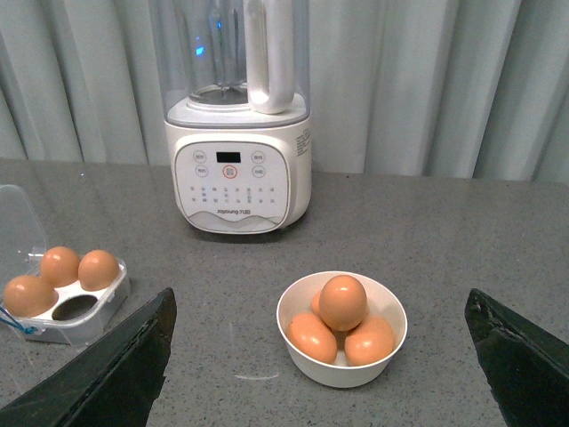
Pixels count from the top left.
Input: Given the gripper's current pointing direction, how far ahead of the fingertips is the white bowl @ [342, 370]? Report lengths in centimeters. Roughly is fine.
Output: 11
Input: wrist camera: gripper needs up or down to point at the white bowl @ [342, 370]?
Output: down
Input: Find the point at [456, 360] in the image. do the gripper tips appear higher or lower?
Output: higher
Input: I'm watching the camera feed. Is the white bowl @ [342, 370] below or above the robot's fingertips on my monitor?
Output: below
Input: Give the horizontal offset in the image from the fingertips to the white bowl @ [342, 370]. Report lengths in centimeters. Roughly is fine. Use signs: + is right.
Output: +4
